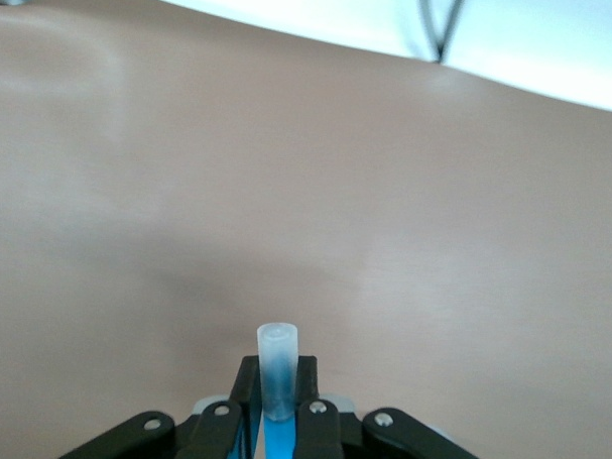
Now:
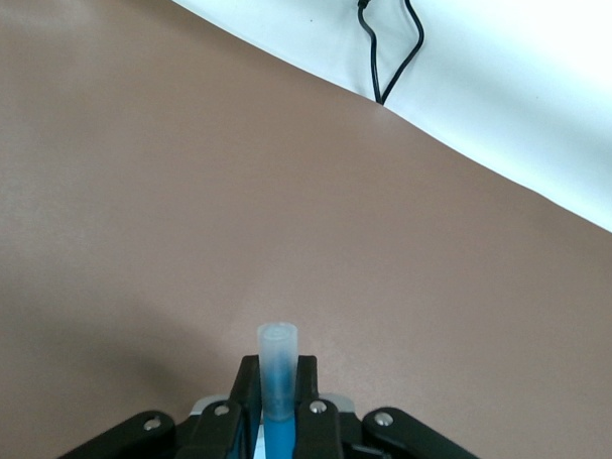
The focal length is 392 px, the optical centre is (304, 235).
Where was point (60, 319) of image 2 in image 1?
[195, 367]
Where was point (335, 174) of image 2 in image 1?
[410, 159]
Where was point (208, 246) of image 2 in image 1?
[303, 269]
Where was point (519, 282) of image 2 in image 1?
out of view
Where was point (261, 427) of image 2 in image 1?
moved
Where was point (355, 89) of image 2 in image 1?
[408, 49]
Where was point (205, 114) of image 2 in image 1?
[260, 130]
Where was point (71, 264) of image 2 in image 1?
[186, 317]
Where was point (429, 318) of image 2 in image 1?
[538, 290]
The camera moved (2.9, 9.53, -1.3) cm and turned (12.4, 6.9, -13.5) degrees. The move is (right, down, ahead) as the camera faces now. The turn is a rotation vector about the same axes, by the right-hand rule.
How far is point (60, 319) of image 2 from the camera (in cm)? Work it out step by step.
Match in image 1: (195, 367)
Lens distortion: small
Without the rotation = (195, 367) rotated by (-12.4, -6.9, 13.5) degrees = (85, 438)
Shift in y = 438 - 319 = 119 px
Pixels from centre = 438 - 235 = 203 px
Depth = (focal length · move down - pixels from centre · move ahead) / shift = (392 · 9.53 - 203 · (-1.3)) / 119 = (3735.76 - (-263.9)) / 119 = 3999.66 / 119 = 33.6 cm
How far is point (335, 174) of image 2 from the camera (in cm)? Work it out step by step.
Match in image 1: (410, 159)
Lens distortion: small
Without the rotation = (410, 159) rotated by (-12.4, -6.9, 13.5) degrees = (364, 265)
Shift in y = 265 - 174 = 91 px
Pixels from centre = 265 - 235 = 30 px
Depth = (focal length · move down - pixels from centre · move ahead) / shift = (392 · 9.53 - 30 · (-1.3)) / 91 = (3735.76 - (-39)) / 91 = 3774.76 / 91 = 41.5 cm
